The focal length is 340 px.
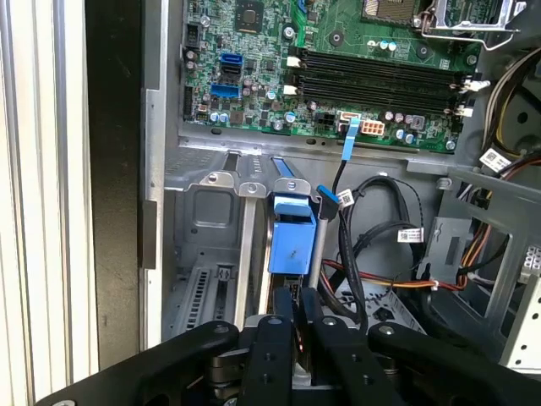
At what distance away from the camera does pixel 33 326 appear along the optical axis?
1.131 feet

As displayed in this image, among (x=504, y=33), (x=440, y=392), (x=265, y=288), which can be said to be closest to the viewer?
(x=440, y=392)

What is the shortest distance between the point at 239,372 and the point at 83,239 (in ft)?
0.919

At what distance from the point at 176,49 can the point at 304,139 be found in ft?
0.424

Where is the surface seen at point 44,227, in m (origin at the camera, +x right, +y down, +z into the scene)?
(-0.217, 0.020, 0.316)

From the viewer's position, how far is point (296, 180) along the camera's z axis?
0.157 m

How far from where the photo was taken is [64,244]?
1.059 feet

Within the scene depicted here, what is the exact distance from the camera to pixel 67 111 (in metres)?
0.289

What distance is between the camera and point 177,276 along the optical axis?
31.3 centimetres

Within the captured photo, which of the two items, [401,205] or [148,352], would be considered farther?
[401,205]

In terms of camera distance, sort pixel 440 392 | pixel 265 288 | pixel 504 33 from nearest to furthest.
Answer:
1. pixel 440 392
2. pixel 265 288
3. pixel 504 33

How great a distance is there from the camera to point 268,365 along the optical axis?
0.279 feet

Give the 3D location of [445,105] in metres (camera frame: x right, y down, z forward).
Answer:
(0.153, -0.089, 0.291)

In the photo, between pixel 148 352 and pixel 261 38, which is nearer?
pixel 148 352

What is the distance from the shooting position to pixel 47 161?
30.0 centimetres

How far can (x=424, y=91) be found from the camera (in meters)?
0.286

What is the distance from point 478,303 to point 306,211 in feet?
0.816

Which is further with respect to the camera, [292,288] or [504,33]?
[504,33]

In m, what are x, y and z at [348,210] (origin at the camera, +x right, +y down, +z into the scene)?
(0.071, 0.003, 0.305)

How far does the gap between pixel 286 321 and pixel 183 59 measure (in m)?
0.230

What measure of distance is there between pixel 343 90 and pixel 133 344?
0.241m

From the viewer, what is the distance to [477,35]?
268 millimetres

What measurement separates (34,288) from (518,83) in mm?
497
